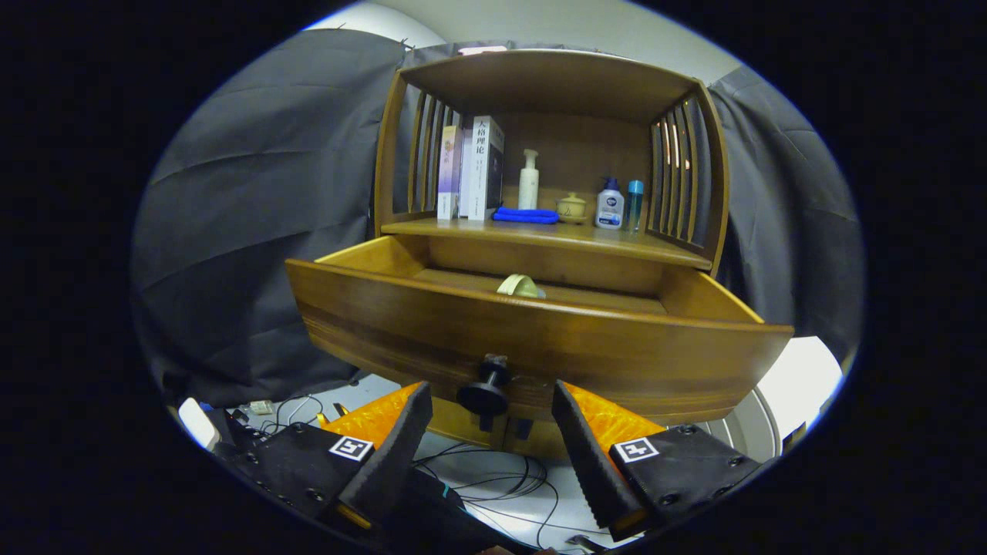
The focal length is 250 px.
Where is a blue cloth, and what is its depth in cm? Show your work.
Pixel: (536, 216)
Endpoints: (494, 213), (558, 218)
Size in the image = √((558 - 494)² + (218 - 213)²) = 64 px
Real size ≈ 13.1 cm
Depth = focal length × real size / size in the image = 250 × 13.1 / 64 = 51.2 cm
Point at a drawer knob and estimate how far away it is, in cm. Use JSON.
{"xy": [495, 376], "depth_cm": 16.9}
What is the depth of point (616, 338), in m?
0.145
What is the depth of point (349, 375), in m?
0.940
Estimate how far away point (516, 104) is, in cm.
47.8
